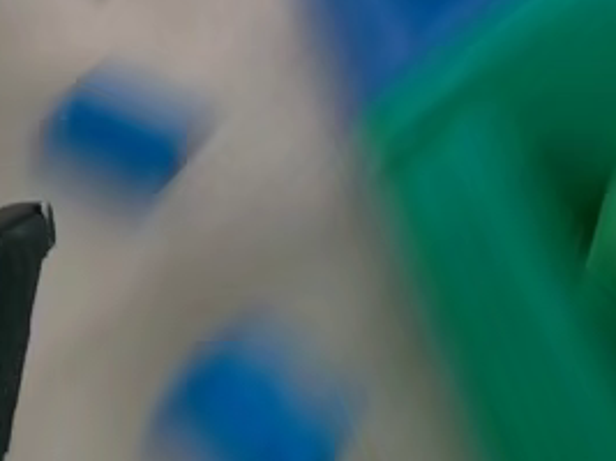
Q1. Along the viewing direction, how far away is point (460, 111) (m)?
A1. 0.202 m

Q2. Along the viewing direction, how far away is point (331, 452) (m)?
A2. 0.168 m

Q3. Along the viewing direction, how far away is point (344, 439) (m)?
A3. 0.191 m

